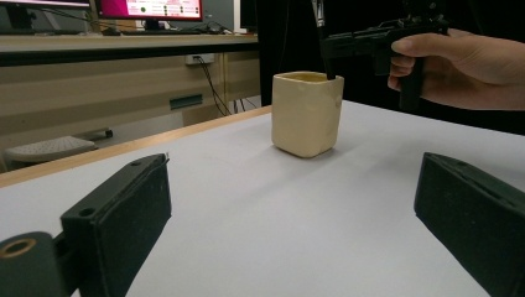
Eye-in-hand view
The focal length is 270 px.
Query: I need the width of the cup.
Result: ~9.8 centimetres
